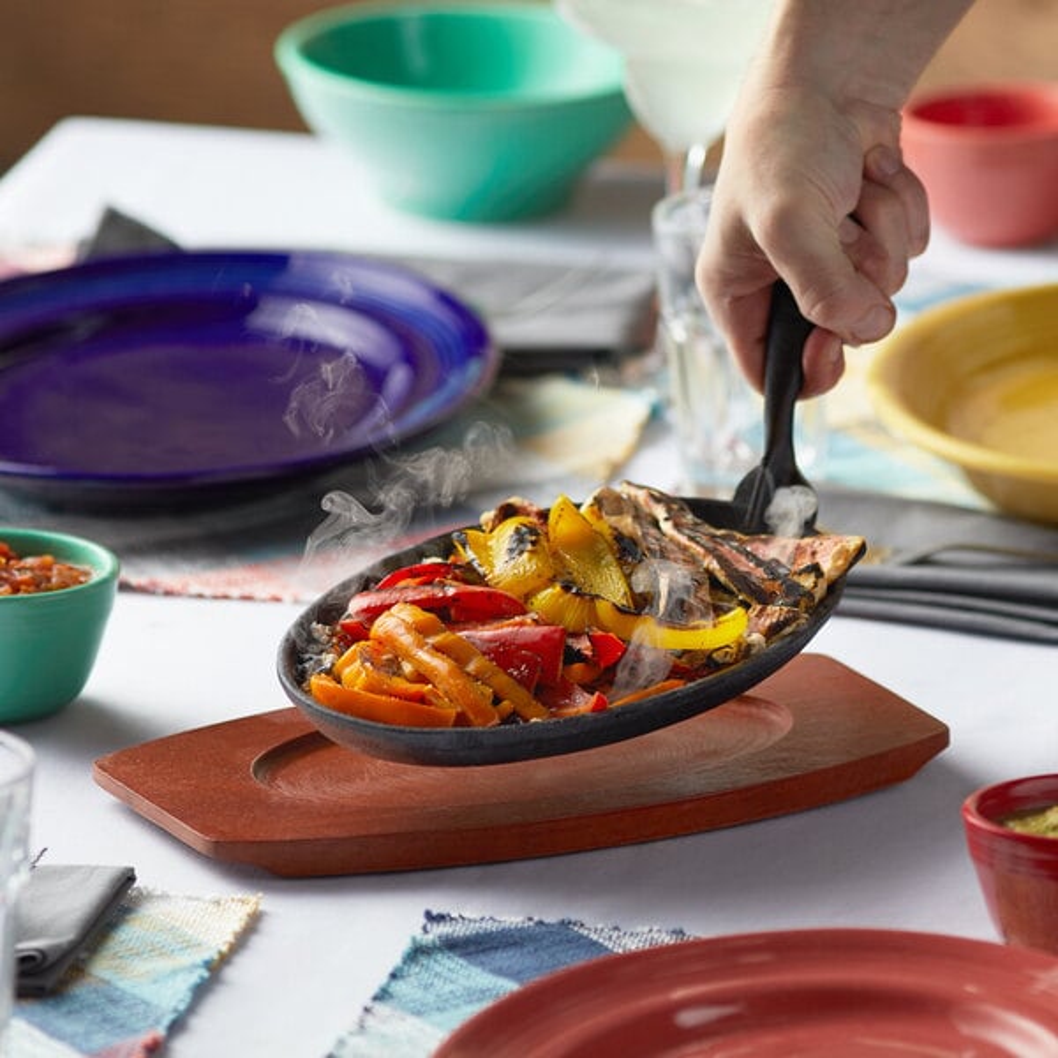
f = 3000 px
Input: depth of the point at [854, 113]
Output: I'd say 47.4 inches.
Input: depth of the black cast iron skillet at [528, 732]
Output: I'd say 38.7 inches.
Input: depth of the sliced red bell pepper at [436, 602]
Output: I'd say 41.6 inches.
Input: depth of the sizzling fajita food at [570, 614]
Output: I'd say 41.6 inches.
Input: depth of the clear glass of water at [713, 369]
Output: I'd say 53.7 inches.
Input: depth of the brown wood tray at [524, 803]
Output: I'd say 40.4 inches.
